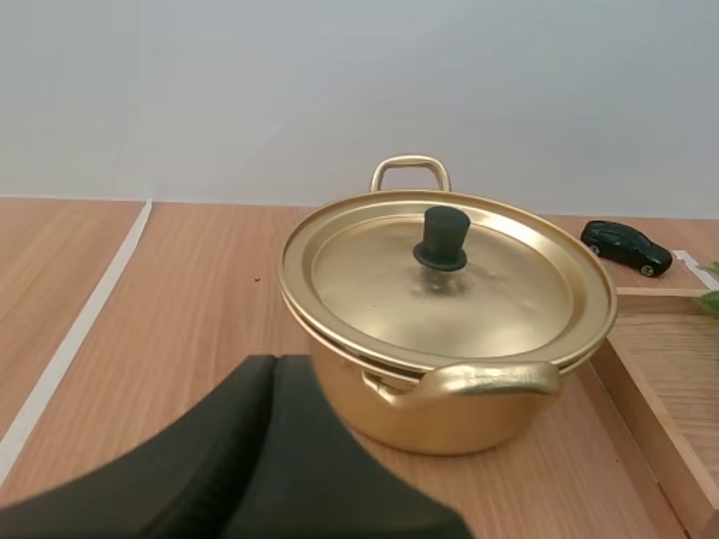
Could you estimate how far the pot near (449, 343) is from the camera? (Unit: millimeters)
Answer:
242
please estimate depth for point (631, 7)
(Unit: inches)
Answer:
16.2
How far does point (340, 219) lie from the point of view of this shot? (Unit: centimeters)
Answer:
33.0
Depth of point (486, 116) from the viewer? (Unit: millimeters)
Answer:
456
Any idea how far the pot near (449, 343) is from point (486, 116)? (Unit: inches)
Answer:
10.8
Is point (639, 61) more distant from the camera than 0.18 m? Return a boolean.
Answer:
True
